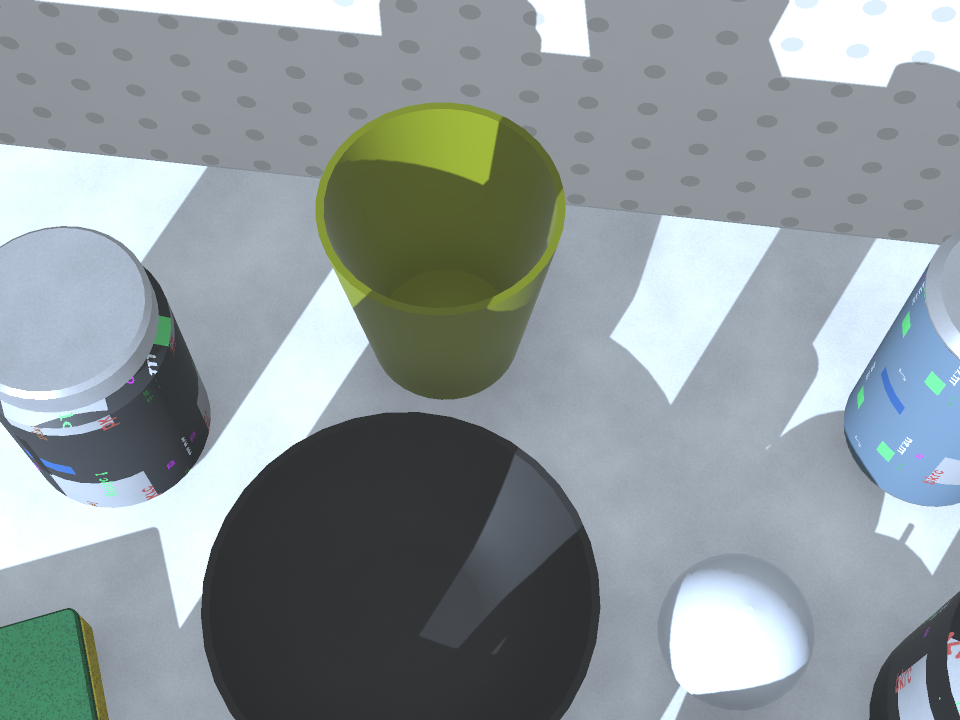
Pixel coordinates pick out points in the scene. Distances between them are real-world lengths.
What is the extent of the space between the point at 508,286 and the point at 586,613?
152 millimetres

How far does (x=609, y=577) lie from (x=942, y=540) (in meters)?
0.14

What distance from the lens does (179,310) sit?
0.59m

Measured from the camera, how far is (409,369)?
0.54 meters

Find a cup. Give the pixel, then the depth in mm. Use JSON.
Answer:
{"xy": [441, 240], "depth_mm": 578}

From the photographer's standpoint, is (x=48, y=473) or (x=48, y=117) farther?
(x=48, y=117)

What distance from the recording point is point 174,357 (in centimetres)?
49.5

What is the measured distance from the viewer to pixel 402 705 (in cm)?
51.4

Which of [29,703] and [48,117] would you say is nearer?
[29,703]

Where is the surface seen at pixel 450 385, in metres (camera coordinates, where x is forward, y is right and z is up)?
(0.554, -0.012, -0.010)

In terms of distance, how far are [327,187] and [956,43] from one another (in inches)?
15.01

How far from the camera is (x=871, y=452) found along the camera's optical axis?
0.54 metres

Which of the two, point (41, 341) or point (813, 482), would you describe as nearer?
point (41, 341)

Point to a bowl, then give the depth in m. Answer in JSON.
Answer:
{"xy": [401, 580], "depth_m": 0.535}

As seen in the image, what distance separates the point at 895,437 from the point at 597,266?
6.02 inches

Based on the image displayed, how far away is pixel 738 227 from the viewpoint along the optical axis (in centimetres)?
61.0

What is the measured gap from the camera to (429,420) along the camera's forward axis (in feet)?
1.72

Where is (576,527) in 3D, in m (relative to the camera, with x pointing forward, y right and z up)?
(0.506, 0.036, -0.062)

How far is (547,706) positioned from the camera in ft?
1.59
